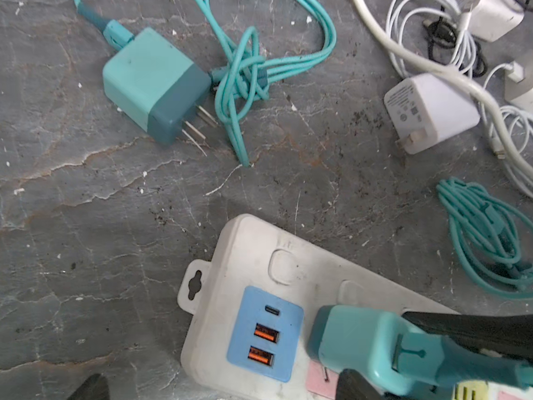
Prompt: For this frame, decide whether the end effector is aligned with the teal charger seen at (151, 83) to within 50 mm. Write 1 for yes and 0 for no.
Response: 0

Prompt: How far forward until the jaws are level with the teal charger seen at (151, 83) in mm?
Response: 114 mm.

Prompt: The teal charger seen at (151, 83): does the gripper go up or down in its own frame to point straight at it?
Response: Up.

